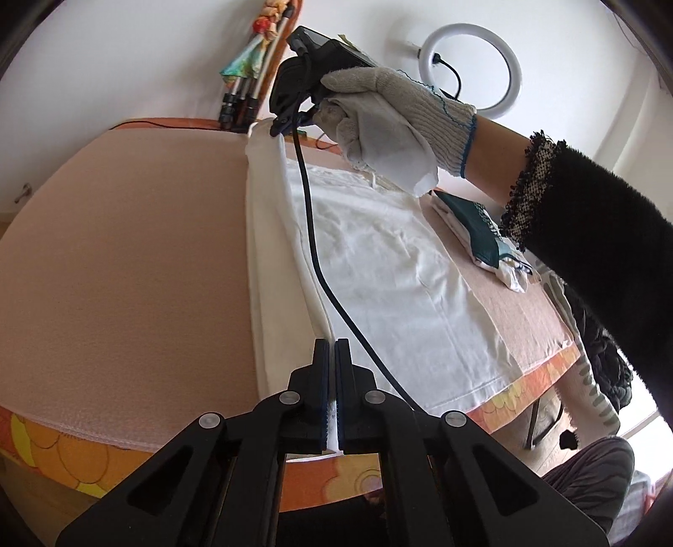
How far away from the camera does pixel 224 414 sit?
5.18 inches

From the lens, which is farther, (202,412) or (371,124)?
(371,124)

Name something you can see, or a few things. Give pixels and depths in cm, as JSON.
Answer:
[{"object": "folded teal-and-white garment", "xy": [475, 227], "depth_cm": 41.7}, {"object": "pink fleece-covered table", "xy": [125, 261], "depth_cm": 16.9}, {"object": "white strappy cotton camisole", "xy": [390, 269], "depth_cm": 29.6}]

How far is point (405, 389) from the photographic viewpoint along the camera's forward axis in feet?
0.63

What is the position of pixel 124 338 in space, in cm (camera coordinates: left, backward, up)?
(14.3, -13.2, -4.1)

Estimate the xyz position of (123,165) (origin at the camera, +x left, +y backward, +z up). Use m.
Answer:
(0.294, -0.249, 0.159)

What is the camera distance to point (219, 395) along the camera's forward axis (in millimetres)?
138

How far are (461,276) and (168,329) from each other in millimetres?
376

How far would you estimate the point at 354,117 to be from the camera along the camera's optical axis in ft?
0.61

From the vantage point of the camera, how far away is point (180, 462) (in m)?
0.05

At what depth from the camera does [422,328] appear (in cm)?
24.7

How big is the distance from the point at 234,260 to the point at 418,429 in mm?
201

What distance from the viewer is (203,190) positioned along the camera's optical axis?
10.63 inches

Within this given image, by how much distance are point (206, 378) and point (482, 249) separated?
0.43 metres

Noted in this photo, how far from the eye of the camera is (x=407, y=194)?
20.14 inches

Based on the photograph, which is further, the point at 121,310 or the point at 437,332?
the point at 437,332

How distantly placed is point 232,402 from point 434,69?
2.445ft

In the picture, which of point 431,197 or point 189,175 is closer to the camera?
point 189,175
